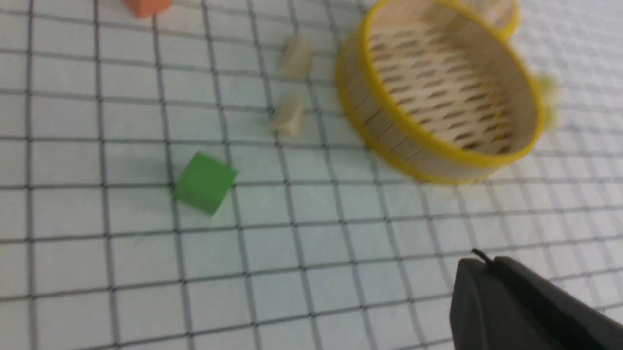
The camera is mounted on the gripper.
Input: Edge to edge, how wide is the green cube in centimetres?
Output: 3.5
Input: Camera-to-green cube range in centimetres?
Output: 32.5
